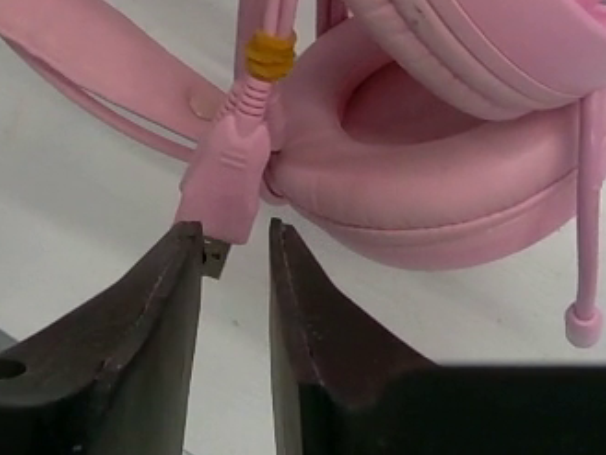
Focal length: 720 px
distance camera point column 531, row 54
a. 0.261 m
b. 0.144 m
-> b
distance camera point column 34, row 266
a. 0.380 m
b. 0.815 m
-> a
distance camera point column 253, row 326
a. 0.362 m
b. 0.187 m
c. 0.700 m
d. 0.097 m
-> a
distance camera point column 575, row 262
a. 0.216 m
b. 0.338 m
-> b
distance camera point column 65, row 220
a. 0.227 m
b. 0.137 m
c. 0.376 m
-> c
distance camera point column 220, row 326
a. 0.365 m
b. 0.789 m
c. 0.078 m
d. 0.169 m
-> a
